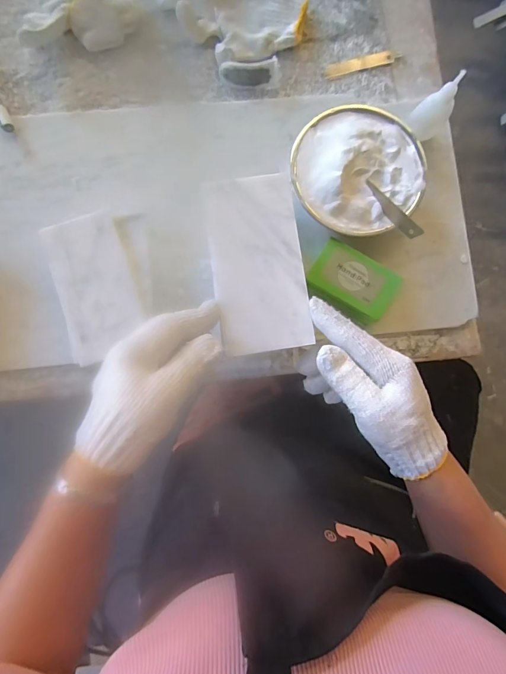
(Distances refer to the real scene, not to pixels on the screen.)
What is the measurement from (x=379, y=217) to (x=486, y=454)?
53.58 inches

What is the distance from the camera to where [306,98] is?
464 mm

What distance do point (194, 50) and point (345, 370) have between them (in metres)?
0.441

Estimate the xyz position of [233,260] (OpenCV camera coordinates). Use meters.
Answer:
(-0.016, -0.065, 0.319)

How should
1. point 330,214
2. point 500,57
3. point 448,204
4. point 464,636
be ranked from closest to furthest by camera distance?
point 464,636
point 330,214
point 448,204
point 500,57

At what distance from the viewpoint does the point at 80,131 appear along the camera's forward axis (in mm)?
443

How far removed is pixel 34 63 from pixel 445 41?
165.2 cm

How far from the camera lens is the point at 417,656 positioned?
216mm

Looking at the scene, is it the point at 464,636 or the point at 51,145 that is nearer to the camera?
the point at 464,636

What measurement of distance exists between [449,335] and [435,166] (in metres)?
0.210

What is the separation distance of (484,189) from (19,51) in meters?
1.580

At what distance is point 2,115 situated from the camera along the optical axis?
43.4 cm

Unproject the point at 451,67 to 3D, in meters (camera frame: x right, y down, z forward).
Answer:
(0.799, -1.086, 1.502)

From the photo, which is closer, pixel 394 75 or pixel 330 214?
pixel 330 214

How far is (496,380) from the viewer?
138.8 centimetres

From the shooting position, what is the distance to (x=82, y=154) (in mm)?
446

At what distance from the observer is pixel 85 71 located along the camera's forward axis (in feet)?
1.527

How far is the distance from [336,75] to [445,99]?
0.149m

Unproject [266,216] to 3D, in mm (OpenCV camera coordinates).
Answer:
(12, -105, 323)

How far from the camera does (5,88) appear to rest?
1.508ft

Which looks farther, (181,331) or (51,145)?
(51,145)

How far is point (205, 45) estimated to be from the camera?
46.3cm

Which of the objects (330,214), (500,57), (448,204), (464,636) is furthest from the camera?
(500,57)
